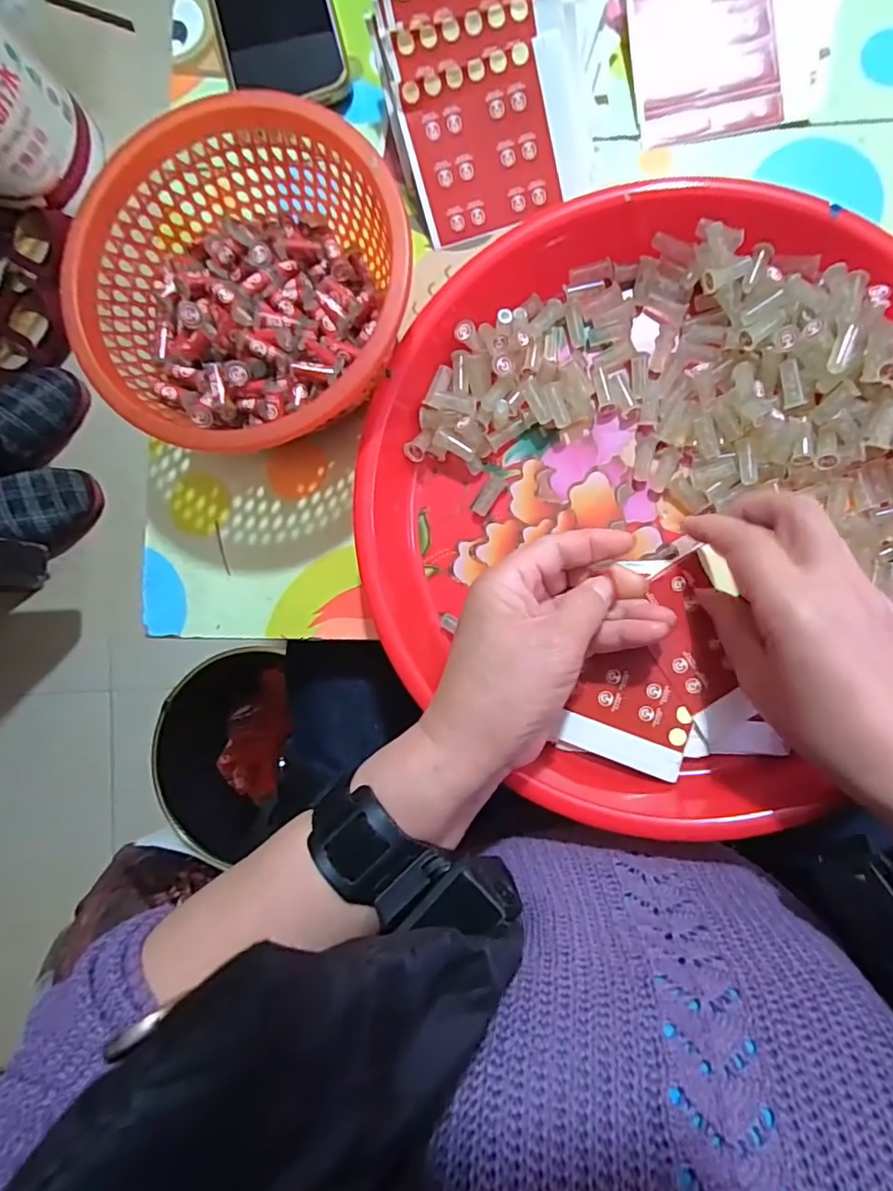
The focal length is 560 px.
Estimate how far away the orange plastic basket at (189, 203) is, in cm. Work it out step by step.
Edge pixels: (235, 92), (235, 455)
Actual size: about 19.7 cm
Size in the image = 455 - 92 = 363 px
Depth = focal length * actual size / size in the image = 560 * 19.7 / 363 = 30.4 cm
